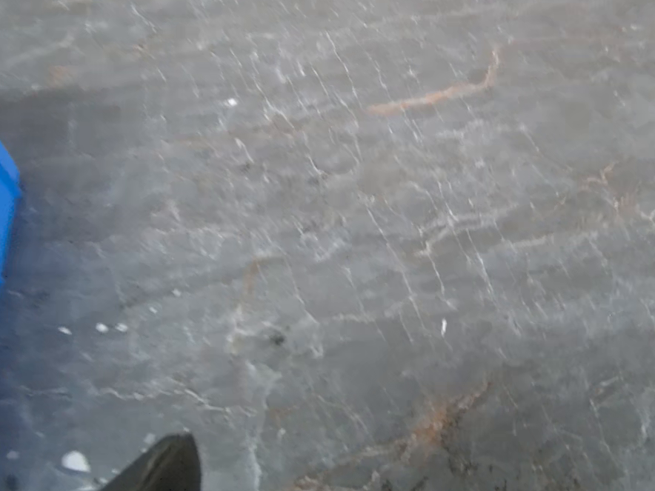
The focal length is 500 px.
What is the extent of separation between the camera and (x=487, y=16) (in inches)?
13.05

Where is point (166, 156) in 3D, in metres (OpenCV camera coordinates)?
(-0.079, -0.045, 0.282)

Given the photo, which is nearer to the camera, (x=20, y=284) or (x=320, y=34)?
(x=20, y=284)

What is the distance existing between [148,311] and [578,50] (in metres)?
0.29

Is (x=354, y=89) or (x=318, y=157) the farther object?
(x=354, y=89)

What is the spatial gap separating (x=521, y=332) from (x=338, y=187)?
4.39 inches

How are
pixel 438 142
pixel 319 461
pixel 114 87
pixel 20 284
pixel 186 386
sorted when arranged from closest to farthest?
1. pixel 319 461
2. pixel 186 386
3. pixel 20 284
4. pixel 438 142
5. pixel 114 87

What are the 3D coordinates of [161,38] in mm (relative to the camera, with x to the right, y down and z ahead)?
(-103, -127, 344)

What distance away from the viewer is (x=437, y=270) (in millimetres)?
225

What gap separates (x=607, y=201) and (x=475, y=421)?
0.13 metres

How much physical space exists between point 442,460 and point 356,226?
10.3 centimetres

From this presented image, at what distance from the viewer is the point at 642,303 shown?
202 mm

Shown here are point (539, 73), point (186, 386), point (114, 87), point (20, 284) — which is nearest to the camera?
point (186, 386)

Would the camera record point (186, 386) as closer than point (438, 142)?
Yes

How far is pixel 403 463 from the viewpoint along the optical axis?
0.610ft

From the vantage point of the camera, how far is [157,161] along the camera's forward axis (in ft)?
0.92

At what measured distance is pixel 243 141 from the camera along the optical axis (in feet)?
0.93

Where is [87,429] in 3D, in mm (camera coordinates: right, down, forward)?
(-79, 58, 210)

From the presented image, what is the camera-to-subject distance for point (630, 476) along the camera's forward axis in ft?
0.56

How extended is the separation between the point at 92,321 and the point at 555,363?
18.6 cm

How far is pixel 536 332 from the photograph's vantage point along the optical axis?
0.20 meters

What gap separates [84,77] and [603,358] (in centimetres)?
31.7

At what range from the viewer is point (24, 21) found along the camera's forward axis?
1.196 feet
